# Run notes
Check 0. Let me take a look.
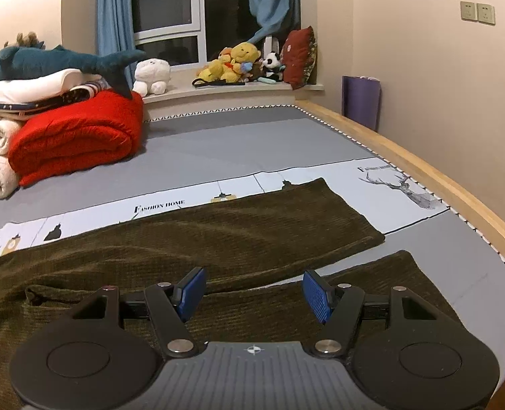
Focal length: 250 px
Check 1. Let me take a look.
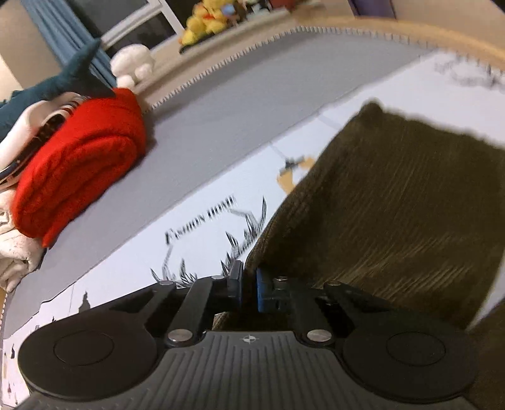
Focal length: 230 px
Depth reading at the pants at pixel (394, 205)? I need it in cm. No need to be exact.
about 17 centimetres
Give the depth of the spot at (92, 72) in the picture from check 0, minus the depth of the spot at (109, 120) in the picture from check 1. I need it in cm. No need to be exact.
24 centimetres
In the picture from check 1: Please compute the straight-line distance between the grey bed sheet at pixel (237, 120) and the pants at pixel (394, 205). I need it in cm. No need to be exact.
about 39 centimetres
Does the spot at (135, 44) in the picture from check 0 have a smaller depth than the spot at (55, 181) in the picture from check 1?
no
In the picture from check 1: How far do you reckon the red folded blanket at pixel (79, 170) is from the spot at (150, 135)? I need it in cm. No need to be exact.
about 27 centimetres
